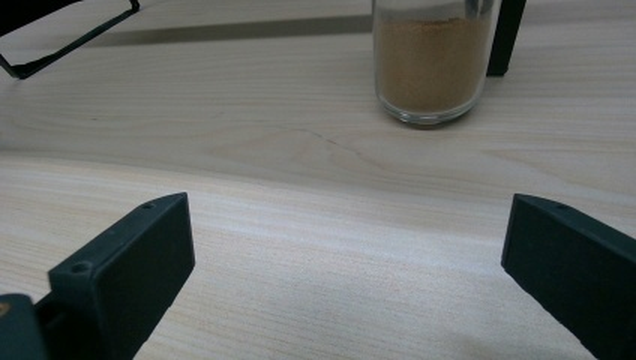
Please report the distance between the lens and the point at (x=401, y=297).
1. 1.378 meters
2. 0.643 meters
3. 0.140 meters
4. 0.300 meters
3. 0.140 meters
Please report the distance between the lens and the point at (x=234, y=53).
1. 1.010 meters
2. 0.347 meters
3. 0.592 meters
2. 0.347 meters
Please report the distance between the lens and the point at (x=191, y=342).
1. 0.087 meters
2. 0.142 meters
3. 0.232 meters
2. 0.142 meters
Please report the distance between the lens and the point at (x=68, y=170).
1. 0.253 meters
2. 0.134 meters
1. 0.253 meters
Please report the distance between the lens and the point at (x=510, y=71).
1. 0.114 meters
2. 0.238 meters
2. 0.238 meters
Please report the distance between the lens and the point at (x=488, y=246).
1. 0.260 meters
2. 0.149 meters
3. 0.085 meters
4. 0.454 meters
2. 0.149 meters
